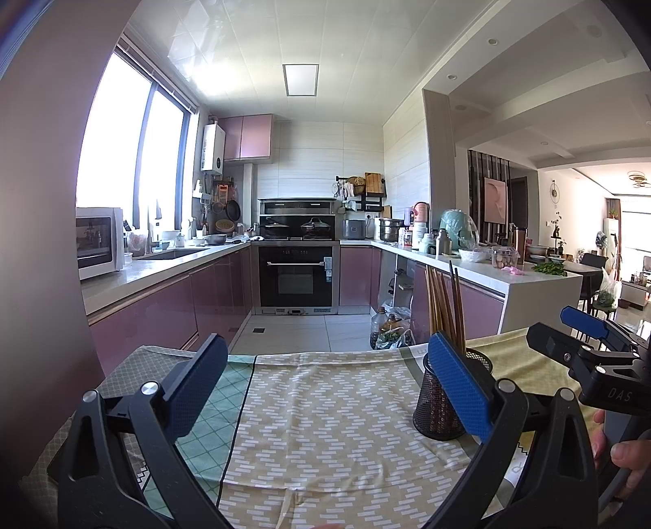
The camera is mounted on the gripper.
Prompt: Can you tell if the spot at pixel (339, 156) is more than 20 feet away from the camera?
1) Yes
2) No
Response: 2)

Prompt: how far away is the spot at pixel (373, 119) from the camera in this shot
1) 8.7 feet
2) 5.1 feet
3) 14.7 feet
4) 3.0 feet
Response: 1)

Prompt: How far off is the spot at pixel (139, 189) from the spot at pixel (302, 130)?
1) 6.8 feet
2) 3.3 feet
Response: 1)

Prompt: I'm checking: the spot at pixel (302, 130) further than 6 feet from the camera?
1) Yes
2) No
Response: 1)

Prompt: The spot at pixel (139, 189): less than 9.4 feet from camera?
1) No
2) Yes
Response: 2)

Prompt: Given the spot at pixel (521, 168) and the spot at pixel (386, 138), return the one farther from the camera.
1) the spot at pixel (386, 138)
2) the spot at pixel (521, 168)
Response: 2)

Prompt: How far off is the spot at pixel (522, 174) from whoever took this picture?
1) 11.1 feet
2) 39.4 feet
3) 20.9 feet
Response: 1)

